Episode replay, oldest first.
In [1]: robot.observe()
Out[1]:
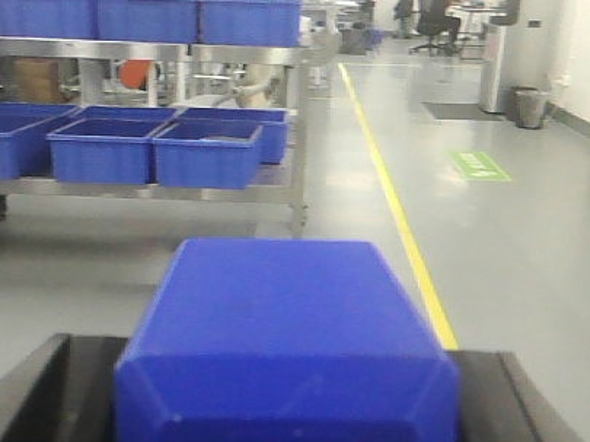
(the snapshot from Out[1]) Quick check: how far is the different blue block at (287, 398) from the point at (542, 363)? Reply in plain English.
Close to 2.30 metres.
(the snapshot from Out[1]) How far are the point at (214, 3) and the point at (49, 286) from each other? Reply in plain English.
approx 1.11 metres
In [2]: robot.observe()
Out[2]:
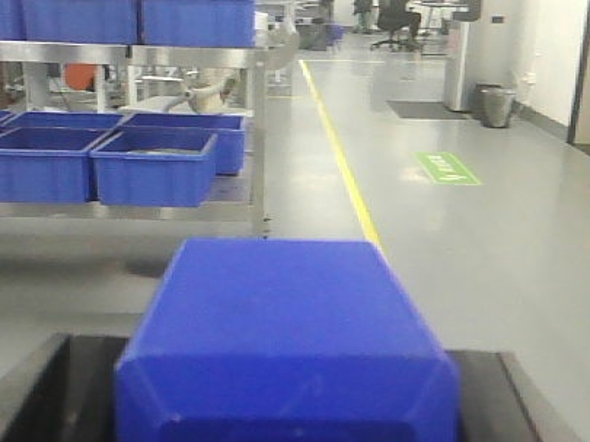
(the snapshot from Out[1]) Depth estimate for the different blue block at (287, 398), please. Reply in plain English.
About 0.08 metres.
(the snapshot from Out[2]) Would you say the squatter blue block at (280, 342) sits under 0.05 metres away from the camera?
no
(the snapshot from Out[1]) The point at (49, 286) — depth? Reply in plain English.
Maybe 2.62 metres.
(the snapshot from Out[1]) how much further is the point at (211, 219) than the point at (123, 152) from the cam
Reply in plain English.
Estimated 0.89 metres.
